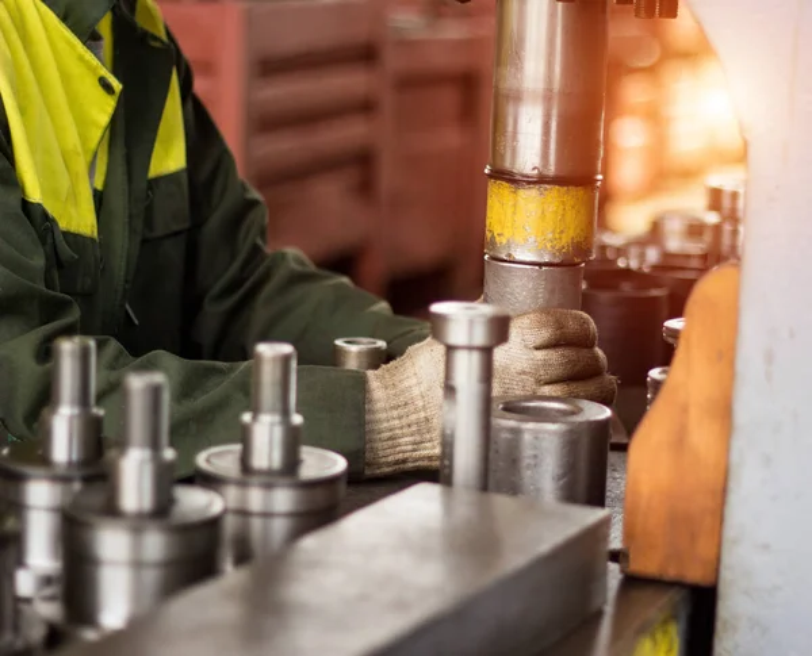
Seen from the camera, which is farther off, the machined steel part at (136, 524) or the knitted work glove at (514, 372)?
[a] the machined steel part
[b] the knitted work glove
[b]
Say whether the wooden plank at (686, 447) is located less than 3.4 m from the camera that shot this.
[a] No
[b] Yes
[b]
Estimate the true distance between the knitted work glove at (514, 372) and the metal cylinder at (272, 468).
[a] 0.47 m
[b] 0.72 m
[a]
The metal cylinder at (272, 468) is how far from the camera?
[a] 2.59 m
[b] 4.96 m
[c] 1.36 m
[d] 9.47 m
[c]
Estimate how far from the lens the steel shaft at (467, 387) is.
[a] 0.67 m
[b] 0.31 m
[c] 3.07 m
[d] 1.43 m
[d]
